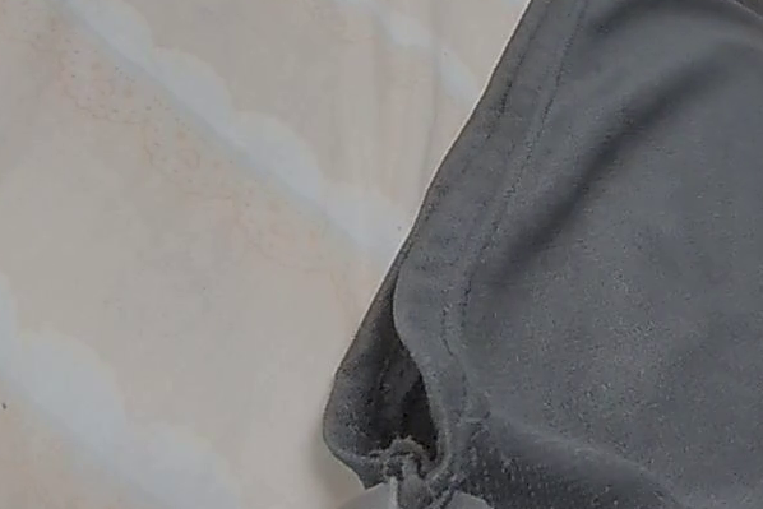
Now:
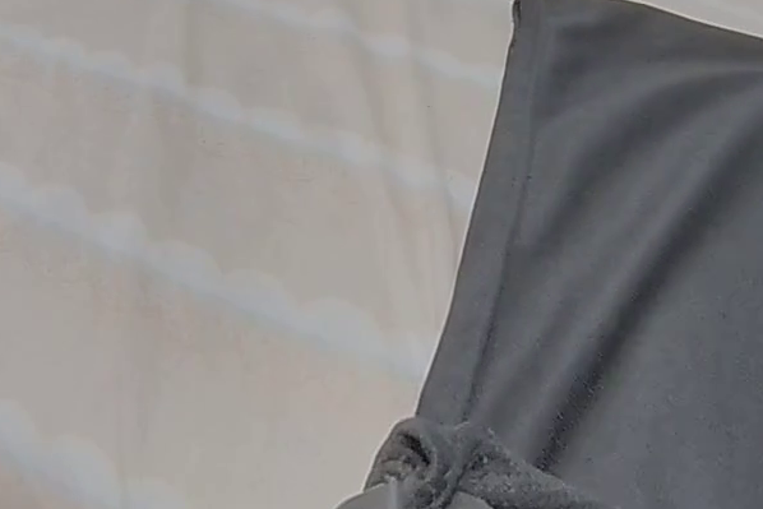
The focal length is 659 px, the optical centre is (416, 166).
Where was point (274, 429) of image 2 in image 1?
[158, 240]
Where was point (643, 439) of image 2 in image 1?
[600, 397]
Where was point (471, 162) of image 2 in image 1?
[469, 47]
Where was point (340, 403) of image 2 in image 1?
[250, 237]
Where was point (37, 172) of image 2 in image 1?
out of view
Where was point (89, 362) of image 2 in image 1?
out of view
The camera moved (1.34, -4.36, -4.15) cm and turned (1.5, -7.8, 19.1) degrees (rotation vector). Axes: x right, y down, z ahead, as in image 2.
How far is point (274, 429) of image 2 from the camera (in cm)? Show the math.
Same point in image 1: (158, 240)
Lens distortion: too large to triangulate
Depth by eye ≈ 18.6 cm
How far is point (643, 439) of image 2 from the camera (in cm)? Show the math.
Same point in image 1: (600, 397)
Lens distortion: too large to triangulate
Depth by eye ≈ 18.7 cm
